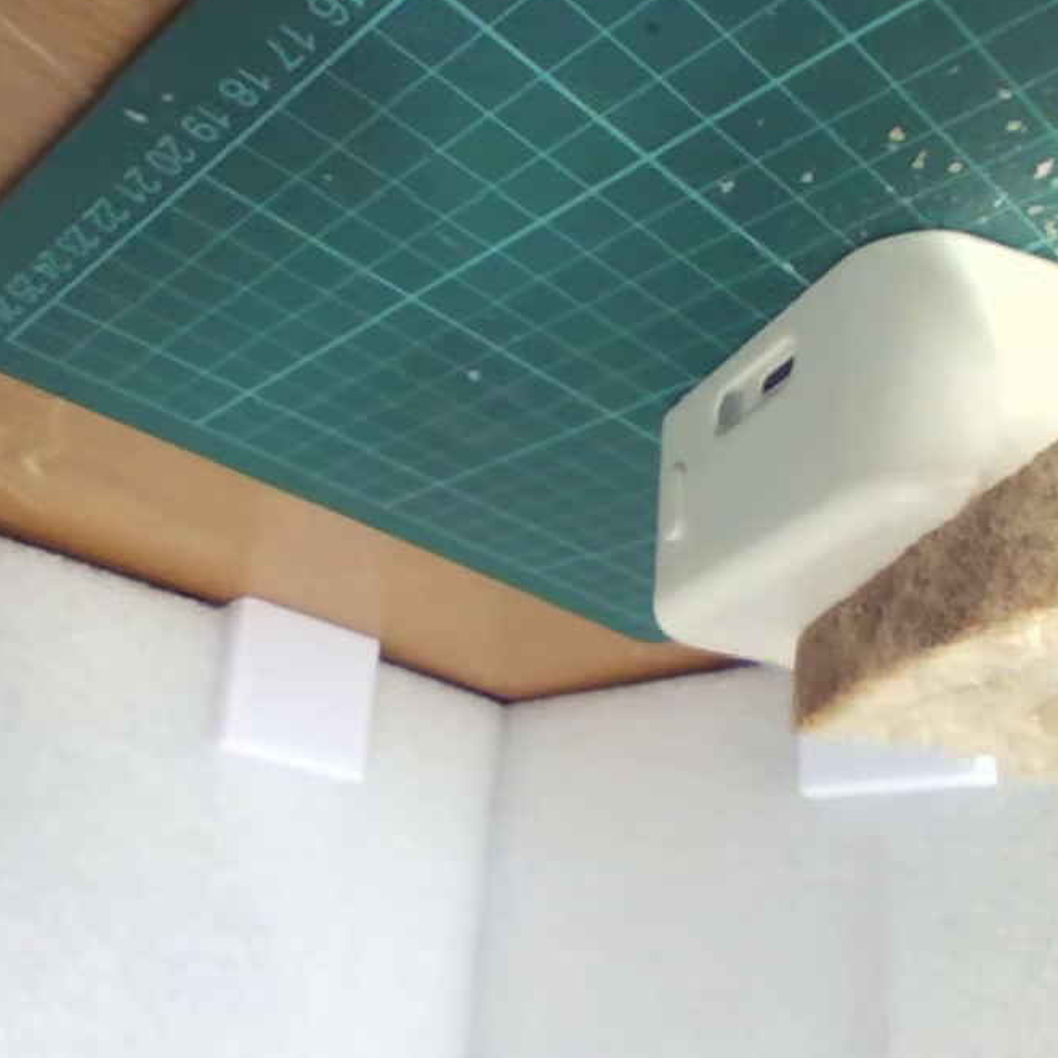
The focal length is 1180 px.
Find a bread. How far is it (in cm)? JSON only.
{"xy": [1055, 643], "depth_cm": 22.8}
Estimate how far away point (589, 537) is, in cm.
40.9
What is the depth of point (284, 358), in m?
0.322
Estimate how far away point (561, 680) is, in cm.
56.9
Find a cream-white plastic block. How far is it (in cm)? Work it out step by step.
Position in the image: (300, 659)
Opposite edges: (287, 766), (305, 614)
Size in pixels = sqrt((305 - 287)**2 + (766 - 614)**2) = 153 px
Real size ~ 6.8 cm
Distance = focal length * real size / size in pixels = 1180 * 6.8 / 153 = 52.4 cm
